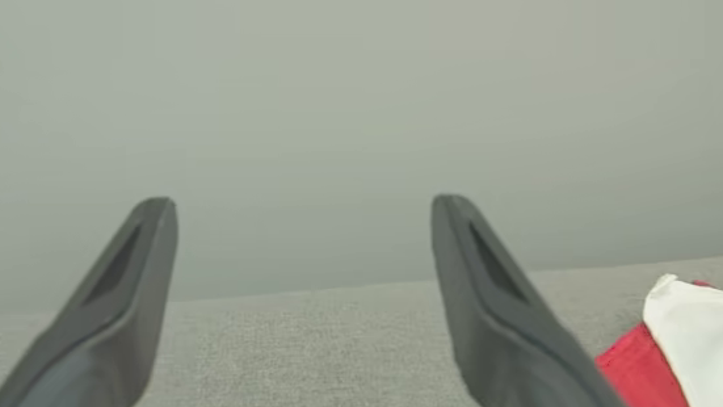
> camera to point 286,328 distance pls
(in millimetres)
The camera is 400 mm from point 286,328.
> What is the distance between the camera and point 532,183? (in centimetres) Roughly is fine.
Maybe 68 cm.
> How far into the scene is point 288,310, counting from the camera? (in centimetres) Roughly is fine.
About 42 cm from the camera.
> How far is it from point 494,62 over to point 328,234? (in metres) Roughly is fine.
I'd say 0.24 m.
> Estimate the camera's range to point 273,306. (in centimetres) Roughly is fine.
About 43 cm from the camera.
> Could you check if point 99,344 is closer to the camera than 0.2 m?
yes
